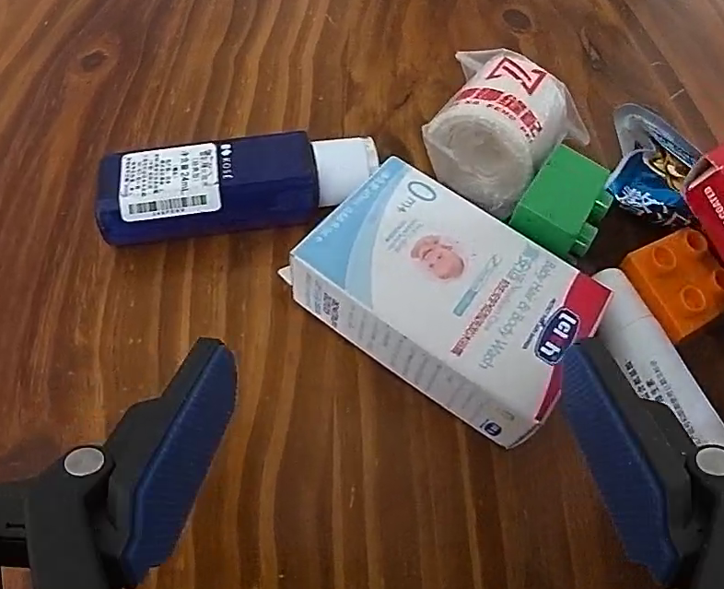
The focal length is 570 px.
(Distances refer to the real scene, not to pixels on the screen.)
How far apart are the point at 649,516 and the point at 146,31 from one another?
0.836ft

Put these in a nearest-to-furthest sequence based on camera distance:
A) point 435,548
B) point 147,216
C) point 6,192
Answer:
point 435,548, point 147,216, point 6,192

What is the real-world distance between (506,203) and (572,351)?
69 mm

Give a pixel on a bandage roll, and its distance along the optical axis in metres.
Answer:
(496,133), 0.156 metres

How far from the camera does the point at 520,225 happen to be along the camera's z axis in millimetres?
152

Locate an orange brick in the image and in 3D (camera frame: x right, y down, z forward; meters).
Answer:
(676, 280), at (0.092, -0.001, 0.149)

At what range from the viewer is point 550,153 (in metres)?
0.162

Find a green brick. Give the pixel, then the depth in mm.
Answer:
[561,202], 148 mm

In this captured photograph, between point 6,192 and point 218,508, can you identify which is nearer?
point 218,508

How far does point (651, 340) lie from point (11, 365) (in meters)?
0.182

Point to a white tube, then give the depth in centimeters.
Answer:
(667, 377), 13.6 centimeters

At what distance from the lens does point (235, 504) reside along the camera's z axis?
0.436 ft

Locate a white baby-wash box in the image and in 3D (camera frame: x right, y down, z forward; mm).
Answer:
(450, 294), at (21, 0, 137)

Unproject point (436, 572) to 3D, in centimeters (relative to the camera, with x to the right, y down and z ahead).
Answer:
(1.7, 6.9, 12.7)

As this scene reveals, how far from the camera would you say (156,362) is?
0.149 metres

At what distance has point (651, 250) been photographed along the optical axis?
0.151 metres

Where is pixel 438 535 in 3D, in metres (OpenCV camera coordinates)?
(0.018, 0.061, 0.132)

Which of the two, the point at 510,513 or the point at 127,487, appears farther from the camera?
the point at 510,513

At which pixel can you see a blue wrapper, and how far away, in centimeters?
[648,183], 16.7 centimeters

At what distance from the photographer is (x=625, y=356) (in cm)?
14.4

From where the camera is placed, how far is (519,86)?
0.163 meters

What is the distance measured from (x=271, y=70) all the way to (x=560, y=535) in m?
0.194

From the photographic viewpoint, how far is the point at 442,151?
169 mm
